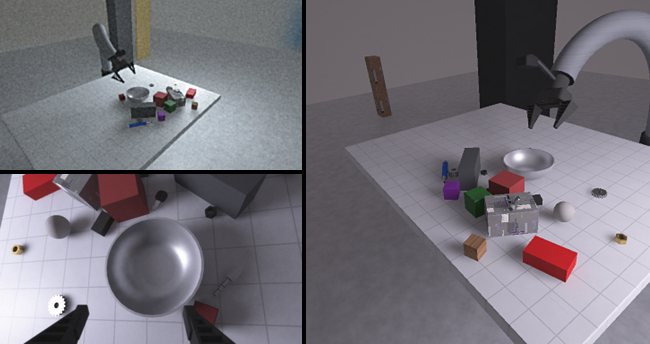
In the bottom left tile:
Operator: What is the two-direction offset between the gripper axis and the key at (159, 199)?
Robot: 0.029 metres right, 0.054 metres up
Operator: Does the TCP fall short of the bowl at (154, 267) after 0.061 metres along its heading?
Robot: yep
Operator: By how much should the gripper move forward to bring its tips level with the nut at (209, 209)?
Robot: 0.161 metres
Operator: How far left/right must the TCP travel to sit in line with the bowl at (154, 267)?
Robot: 0.019 metres right
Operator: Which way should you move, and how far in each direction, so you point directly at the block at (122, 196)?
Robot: 0.026 metres left, 0.066 metres up
